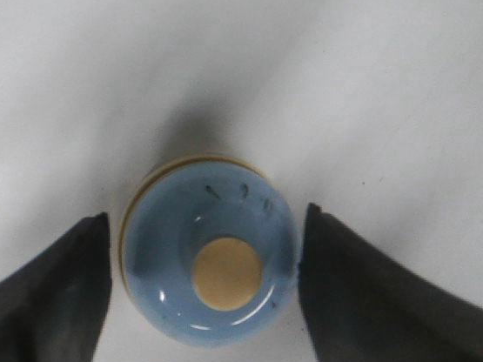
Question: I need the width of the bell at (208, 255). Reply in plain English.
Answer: Somewhere near 5.5 cm.

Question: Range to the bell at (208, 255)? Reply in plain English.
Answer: It's roughly 11.6 cm from the lens.

